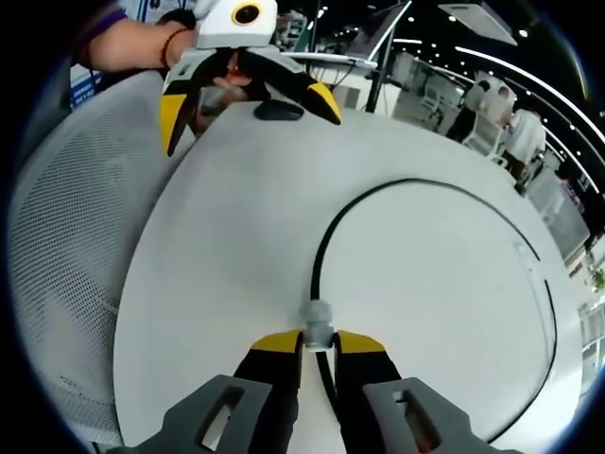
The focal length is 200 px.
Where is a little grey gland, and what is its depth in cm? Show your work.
Pixel: (315, 317)
Opposite edges: (303, 324), (332, 324)
Apparent size = 332 − 303 = 29 px
Physical size ≈ 1.6 cm
Depth = focal length × physical size / apparent size = 200 × 1.6 / 29 = 11.0 cm
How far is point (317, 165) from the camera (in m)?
0.25
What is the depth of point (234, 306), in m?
0.13
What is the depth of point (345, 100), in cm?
171.5
